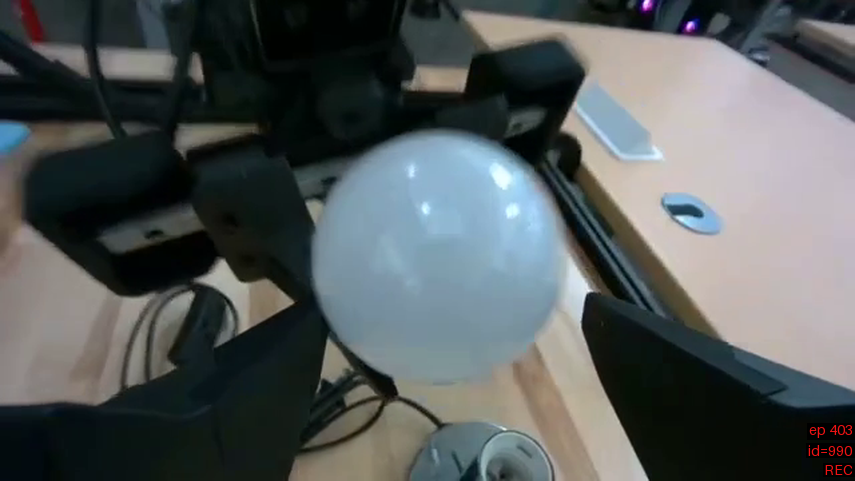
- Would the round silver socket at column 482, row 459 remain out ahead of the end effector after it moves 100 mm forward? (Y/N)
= N
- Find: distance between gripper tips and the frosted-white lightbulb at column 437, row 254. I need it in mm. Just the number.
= 23
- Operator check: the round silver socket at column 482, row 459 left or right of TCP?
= right
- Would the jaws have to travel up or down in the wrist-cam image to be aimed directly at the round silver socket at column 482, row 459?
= down
